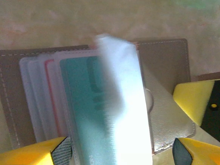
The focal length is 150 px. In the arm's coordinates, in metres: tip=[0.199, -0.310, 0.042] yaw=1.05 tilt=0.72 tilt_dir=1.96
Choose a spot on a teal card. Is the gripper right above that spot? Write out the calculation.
Teal card: at (81, 112)
Going straight down, the gripper lands at: (115, 131)
Error right in the picture: about -0.024 m
Error up in the picture: about 0.014 m
Picture right, in the arm's axes = (cos(yaw), sin(yaw)) = (cos(1.05), sin(1.05)) = (0.498, 0.867)
Picture up, in the arm's axes = (-sin(yaw), cos(yaw)) = (-0.867, 0.498)
Move = error right * picture right + error up * picture up = -0.024 * (0.498, 0.867) + 0.014 * (-0.867, 0.498) = (-0.024, -0.014) m
Target = tip + move = (0.199, -0.310) + (-0.024, -0.014) = (0.175, -0.324) m
Length of the move = sqrt((-0.024)^2 + (-0.014)^2) = 0.028 m
Lined up (within 0.02 m)? 0.028 >= 0.02, so no
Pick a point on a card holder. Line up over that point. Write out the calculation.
Card holder: at (166, 63)
Going straight down, the gripper lands at: (115, 131)
Error right in the picture: about 0.061 m
Error up in the picture: about 0.058 m
Picture right, in the arm's axes = (cos(yaw), sin(yaw)) = (cos(1.05), sin(1.05)) = (0.498, 0.867)
Picture up, in the arm's axes = (-sin(yaw), cos(yaw)) = (-0.867, 0.498)
Move = error right * picture right + error up * picture up = 0.061 * (0.498, 0.867) + 0.058 * (-0.867, 0.498) = (-0.020, 0.082) m
Target = tip + move = (0.199, -0.310) + (-0.020, 0.082) = (0.179, -0.228) m
Length of the move = sqrt((-0.020)^2 + 0.082^2) = 0.084 m
Already lined up (within 0.02 m)? 0.084 >= 0.02, so no
